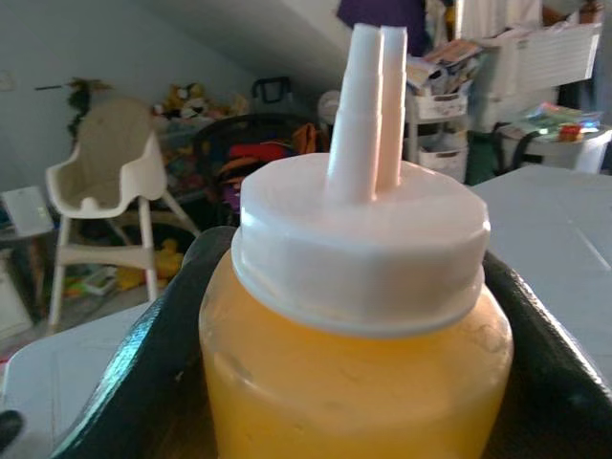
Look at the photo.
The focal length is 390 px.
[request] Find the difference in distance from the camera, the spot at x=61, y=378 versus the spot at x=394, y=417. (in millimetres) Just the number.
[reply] 219
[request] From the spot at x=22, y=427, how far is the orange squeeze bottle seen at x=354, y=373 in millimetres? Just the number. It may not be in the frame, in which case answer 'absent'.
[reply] 275
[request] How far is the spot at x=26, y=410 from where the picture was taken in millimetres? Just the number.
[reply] 257
